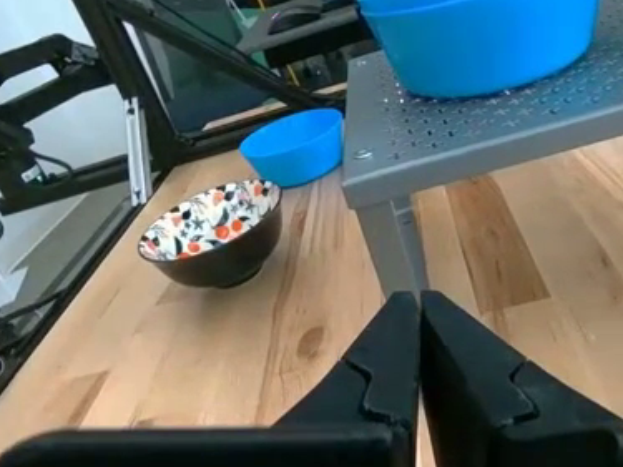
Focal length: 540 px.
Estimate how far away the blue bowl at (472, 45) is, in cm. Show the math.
Real size ≈ 9.8 cm
Opposite edges: (392, 65), (598, 1)
Size in pixels = √((598 − 392)² + (65 − 1)²) = 216 px
Depth = focal length × real size / size in pixels = 540 × 9.8 / 216 = 24.5 cm
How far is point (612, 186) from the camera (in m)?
0.41
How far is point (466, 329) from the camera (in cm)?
8.5
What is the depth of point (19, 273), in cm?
227.5
